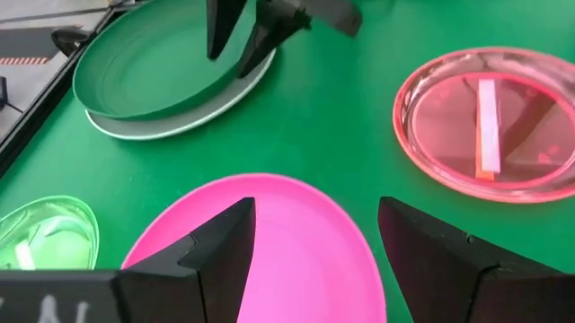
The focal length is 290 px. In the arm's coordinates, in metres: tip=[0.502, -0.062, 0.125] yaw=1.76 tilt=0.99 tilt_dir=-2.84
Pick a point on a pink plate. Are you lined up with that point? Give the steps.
Pink plate: pixel (314, 279)
Going straight down, the gripper lands at: (334, 284)
Offset right in the picture ≈ -0.013 m
Offset up in the picture ≈ 0.006 m
Picture right, in the arm's axes = (cos(yaw), sin(yaw)) = (cos(1.76), sin(1.76)) = (-0.188, 0.982)
Picture up, in the arm's axes = (-sin(yaw), cos(yaw)) = (-0.982, -0.188)
Move = offset right × picture right + offset up × picture up = -0.013 × (-0.188, 0.982) + 0.006 × (-0.982, -0.188) = (-0.003, -0.014) m
Goal = tip + move = (0.502, -0.062) + (-0.003, -0.014) = (0.499, -0.076) m
Length of the move = √((-0.003)² + (-0.014)²) = 0.014 m
Lined up (within 0.02 m)? 0.014 < 0.02, so yes
